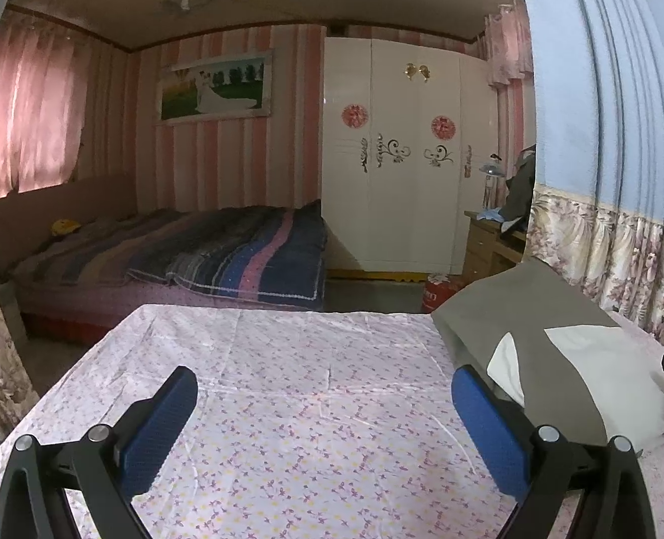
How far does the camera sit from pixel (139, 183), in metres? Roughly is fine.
3.0
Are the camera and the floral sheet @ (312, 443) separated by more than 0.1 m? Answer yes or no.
yes
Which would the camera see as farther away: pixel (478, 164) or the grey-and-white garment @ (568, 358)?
pixel (478, 164)
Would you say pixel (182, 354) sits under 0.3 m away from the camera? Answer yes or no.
no
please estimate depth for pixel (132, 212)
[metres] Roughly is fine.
2.9
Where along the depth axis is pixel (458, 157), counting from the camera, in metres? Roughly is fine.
2.5
